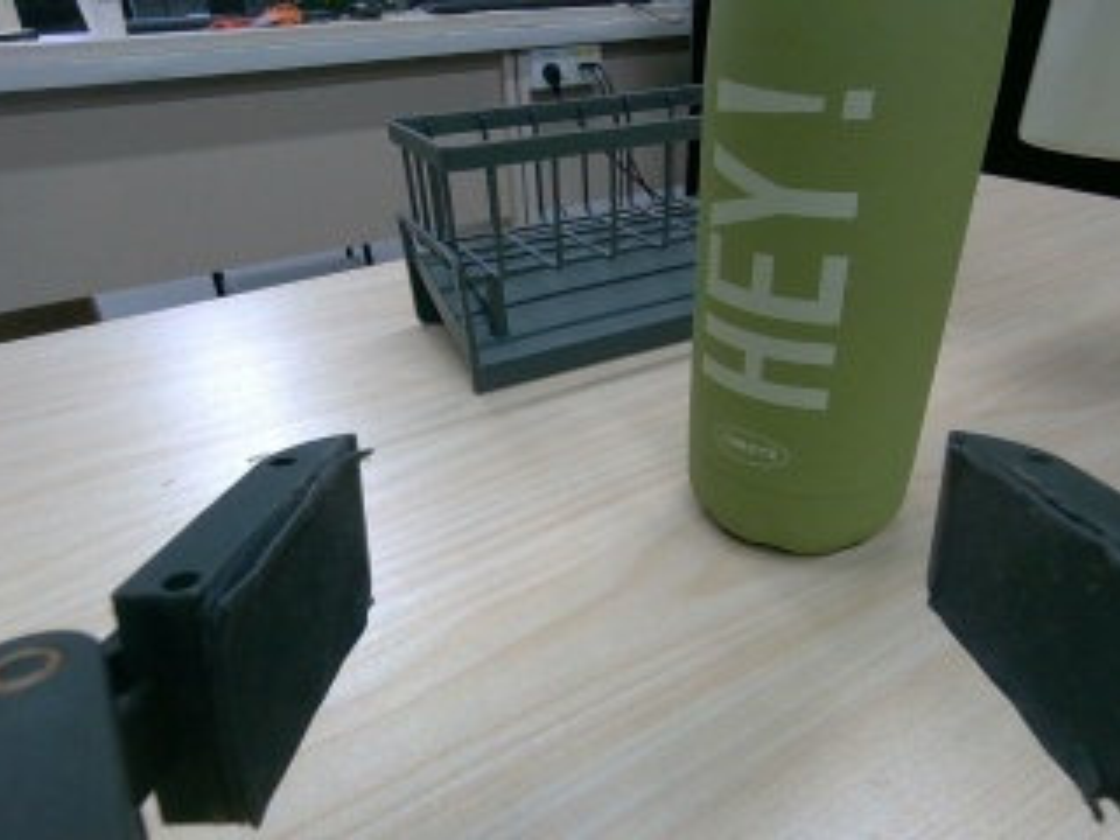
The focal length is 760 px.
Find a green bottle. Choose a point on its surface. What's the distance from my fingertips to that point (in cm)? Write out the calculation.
Where the fingertips would meet: at (655, 470), depth ≈ 11.4 cm
Green bottle: at (852, 82), depth ≈ 16.2 cm
Forward = object depth - fingertip depth = 16.2 - 11.4 = 4.8 cm
Right of the fingertips ≈ 4.6 cm
Down from the fingertips ≈ -8.0 cm
Total distance = √(forward² + right² + down²) = √(4.8² + 4.6² + (-8.0)²) = 10.4 cm
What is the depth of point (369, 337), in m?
0.398
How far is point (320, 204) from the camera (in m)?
1.546
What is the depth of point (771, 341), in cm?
19.7
